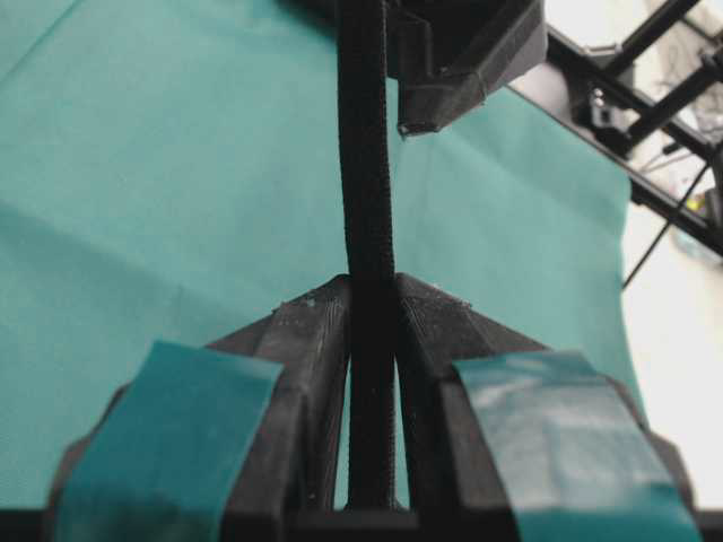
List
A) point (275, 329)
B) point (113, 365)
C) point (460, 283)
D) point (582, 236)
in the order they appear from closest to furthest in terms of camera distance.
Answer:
point (275, 329)
point (113, 365)
point (460, 283)
point (582, 236)

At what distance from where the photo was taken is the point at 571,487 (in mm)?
65

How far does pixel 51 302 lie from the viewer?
30.2 cm

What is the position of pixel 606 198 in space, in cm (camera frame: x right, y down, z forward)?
(22.5, -5.9, 63.2)

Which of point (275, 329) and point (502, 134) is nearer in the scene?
point (275, 329)

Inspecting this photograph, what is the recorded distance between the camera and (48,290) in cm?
30.4

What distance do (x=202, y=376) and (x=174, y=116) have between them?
1.121 feet

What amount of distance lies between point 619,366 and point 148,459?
19.29 inches

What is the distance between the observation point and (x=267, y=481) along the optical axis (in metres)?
0.07

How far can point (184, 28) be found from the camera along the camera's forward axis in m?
0.44

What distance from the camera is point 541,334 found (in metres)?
0.47

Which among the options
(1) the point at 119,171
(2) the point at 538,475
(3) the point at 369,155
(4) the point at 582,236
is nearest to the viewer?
(2) the point at 538,475

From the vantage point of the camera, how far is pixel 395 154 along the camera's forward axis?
492 millimetres

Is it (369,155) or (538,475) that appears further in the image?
(369,155)

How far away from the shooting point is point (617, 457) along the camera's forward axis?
6.9 centimetres

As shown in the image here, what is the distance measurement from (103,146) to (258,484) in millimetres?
327

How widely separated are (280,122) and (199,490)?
1.305 ft

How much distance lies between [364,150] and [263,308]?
8.86 inches

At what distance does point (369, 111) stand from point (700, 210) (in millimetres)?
694

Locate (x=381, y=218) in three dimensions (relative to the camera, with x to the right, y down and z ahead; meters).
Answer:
(0.006, -0.010, 0.147)

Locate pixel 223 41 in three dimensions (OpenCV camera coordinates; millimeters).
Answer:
(-81, -143, 458)

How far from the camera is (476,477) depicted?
0.222 ft

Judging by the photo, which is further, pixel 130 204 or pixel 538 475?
pixel 130 204
